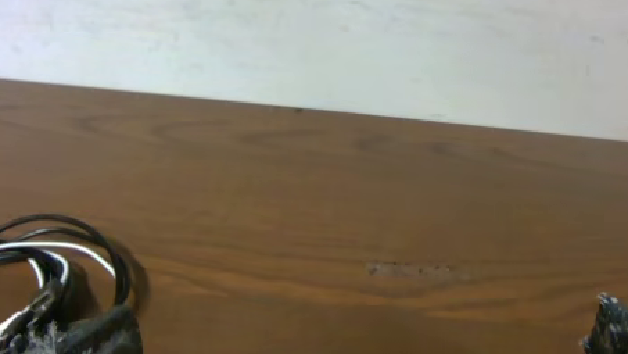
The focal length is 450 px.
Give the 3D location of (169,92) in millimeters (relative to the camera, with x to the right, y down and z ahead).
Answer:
(-195, -115, 638)

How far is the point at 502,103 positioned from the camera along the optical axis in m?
0.585

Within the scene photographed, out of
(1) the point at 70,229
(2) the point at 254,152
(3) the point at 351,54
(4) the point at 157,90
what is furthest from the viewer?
(4) the point at 157,90

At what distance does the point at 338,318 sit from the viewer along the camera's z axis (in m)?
0.310

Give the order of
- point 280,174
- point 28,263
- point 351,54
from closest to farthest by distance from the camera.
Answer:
point 28,263 → point 280,174 → point 351,54

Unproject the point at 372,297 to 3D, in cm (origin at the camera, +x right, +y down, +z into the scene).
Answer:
(4.3, 8.9, 32.7)

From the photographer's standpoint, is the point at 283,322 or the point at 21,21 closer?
the point at 283,322

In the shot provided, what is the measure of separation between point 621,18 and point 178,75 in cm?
56.7

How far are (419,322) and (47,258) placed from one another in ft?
0.871

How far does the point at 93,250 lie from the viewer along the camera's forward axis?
0.364 meters

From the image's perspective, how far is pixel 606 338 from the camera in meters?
0.084

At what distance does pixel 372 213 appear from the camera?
16.55 inches

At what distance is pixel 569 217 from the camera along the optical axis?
0.424 meters

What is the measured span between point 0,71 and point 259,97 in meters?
0.355

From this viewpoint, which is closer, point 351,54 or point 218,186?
point 218,186

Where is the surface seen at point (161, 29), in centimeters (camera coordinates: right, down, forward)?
(-19.2, -18.6, 59.6)

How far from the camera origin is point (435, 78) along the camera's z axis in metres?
0.581

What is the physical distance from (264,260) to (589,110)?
48.8cm

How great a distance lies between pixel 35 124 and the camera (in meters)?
0.545

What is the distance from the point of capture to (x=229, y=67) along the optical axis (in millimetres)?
610

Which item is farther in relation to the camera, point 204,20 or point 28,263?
point 204,20

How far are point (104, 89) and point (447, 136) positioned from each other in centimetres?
46.8

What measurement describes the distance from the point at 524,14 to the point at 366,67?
20.2 centimetres
